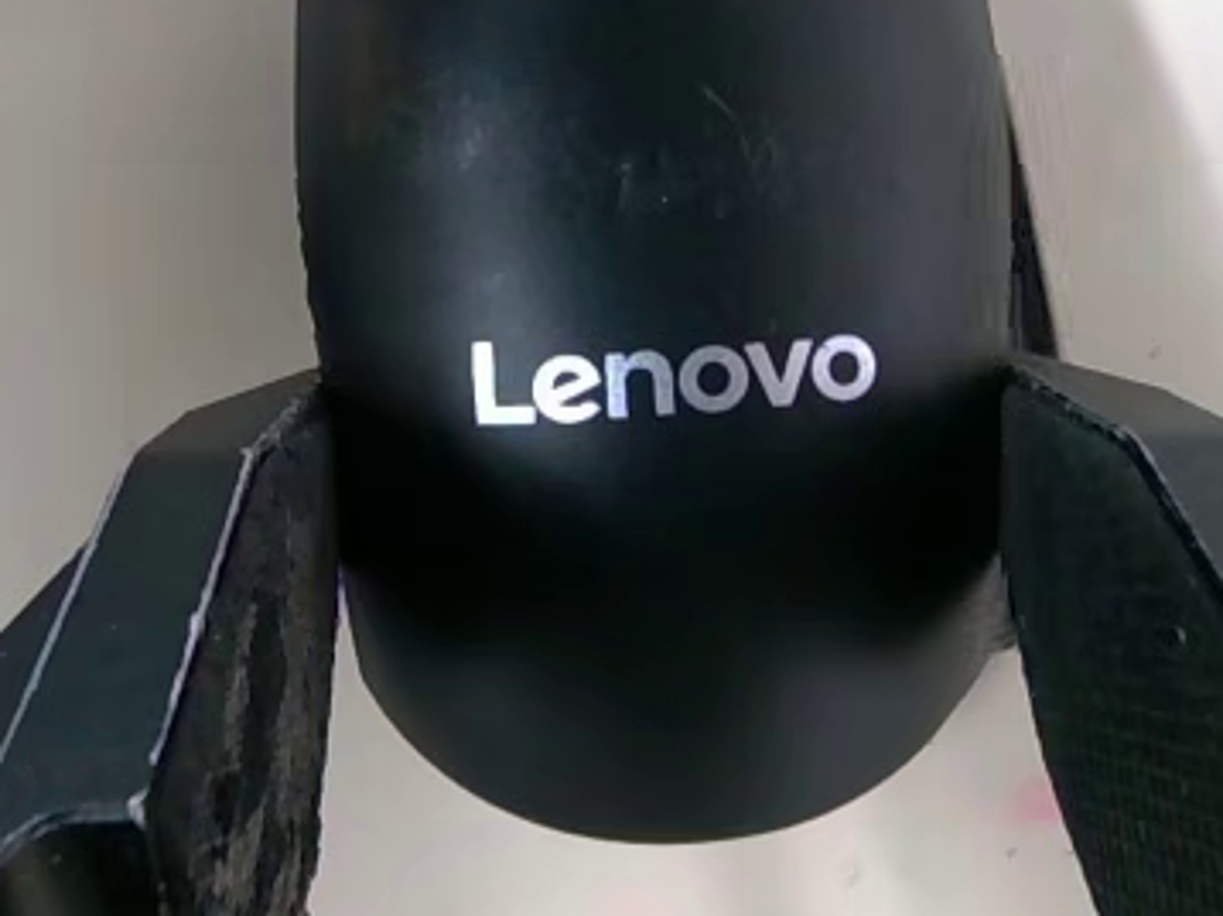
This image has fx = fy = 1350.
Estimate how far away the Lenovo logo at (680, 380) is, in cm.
8.8
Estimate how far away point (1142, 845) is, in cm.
7.1
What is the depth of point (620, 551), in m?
0.087
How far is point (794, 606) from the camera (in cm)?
8.8
